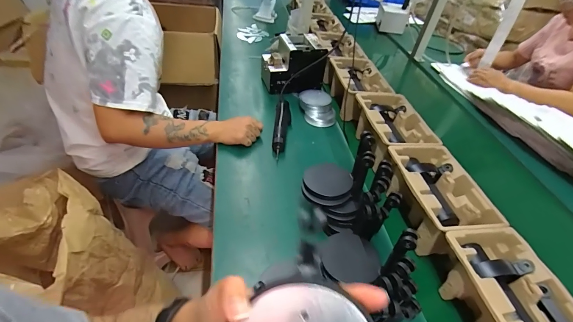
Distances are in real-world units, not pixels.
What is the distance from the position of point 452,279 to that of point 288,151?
453mm

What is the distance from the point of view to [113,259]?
2.501 feet

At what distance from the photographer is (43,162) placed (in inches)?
39.46

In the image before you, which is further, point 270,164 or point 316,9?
point 316,9

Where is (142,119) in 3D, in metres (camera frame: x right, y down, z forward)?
(-0.321, -0.093, 0.655)

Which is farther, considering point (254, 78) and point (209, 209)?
point (254, 78)

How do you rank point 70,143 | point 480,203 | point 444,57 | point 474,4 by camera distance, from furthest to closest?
point 474,4
point 444,57
point 70,143
point 480,203

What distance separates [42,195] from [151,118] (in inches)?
15.27

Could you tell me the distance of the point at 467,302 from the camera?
497mm

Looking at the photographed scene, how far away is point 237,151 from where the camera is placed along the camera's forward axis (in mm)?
743

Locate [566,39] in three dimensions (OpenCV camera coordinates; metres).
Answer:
(1.060, -0.462, 1.111)

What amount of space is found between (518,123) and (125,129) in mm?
1116

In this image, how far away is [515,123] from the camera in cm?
92.5

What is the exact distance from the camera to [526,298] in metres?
0.453

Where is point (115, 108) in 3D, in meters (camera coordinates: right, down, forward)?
(-0.366, -0.113, 0.629)

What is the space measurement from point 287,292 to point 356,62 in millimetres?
923

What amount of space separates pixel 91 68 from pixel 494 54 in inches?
51.72

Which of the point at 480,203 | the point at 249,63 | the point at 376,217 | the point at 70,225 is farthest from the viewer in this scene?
the point at 249,63

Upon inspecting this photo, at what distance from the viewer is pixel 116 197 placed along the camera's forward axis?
2.869ft

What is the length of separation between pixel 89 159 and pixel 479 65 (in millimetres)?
1395

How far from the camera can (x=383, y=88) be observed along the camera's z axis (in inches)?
33.44

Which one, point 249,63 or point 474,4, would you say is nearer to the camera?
point 249,63

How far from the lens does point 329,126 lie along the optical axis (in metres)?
0.848
